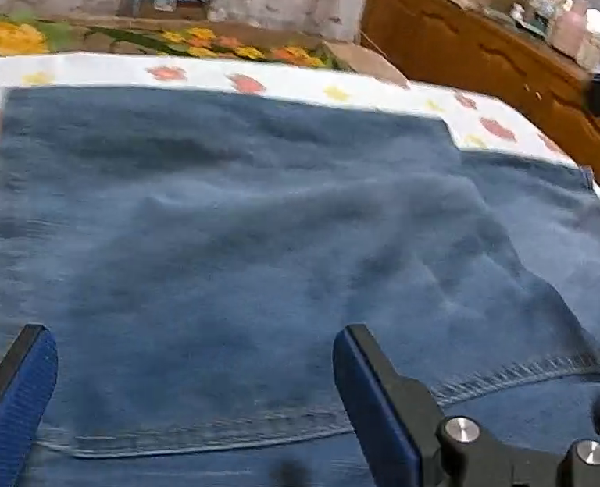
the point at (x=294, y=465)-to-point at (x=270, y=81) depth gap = 0.29m
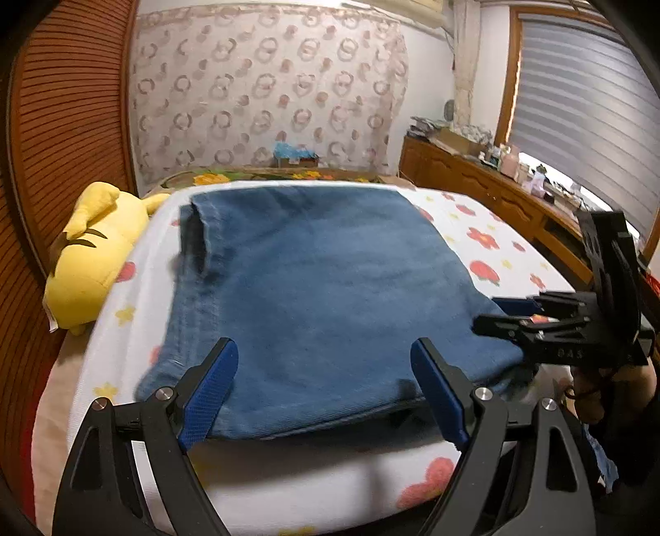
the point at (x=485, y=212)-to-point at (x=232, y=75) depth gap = 0.84m
